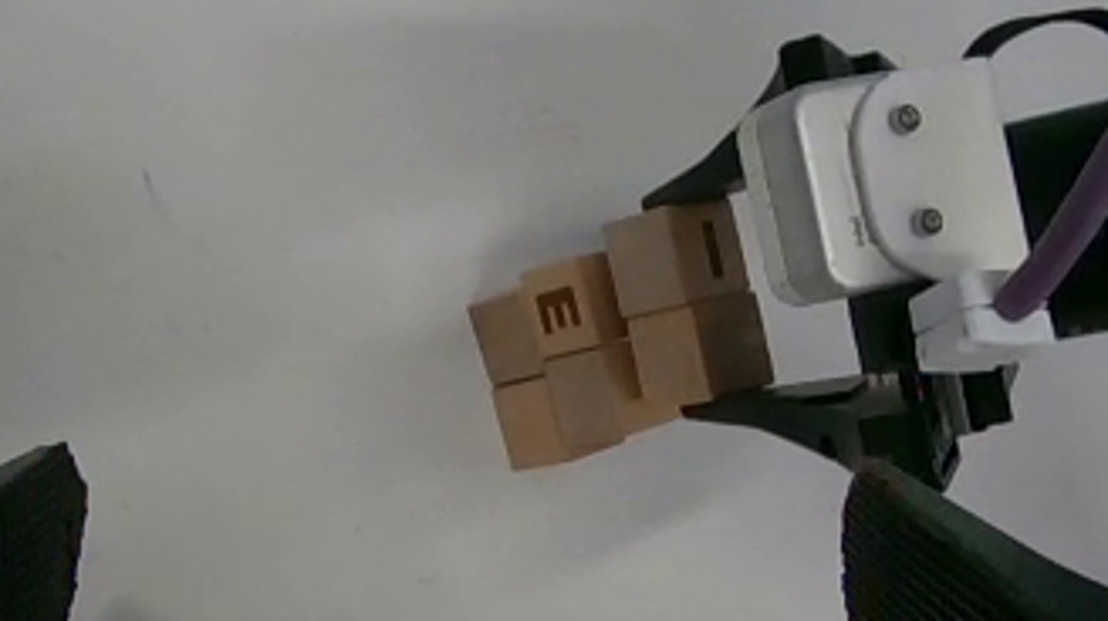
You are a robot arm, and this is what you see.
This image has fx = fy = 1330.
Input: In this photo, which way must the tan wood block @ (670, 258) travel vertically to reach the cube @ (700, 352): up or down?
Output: Down
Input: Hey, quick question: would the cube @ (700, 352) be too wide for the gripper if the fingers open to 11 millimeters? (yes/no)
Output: Yes
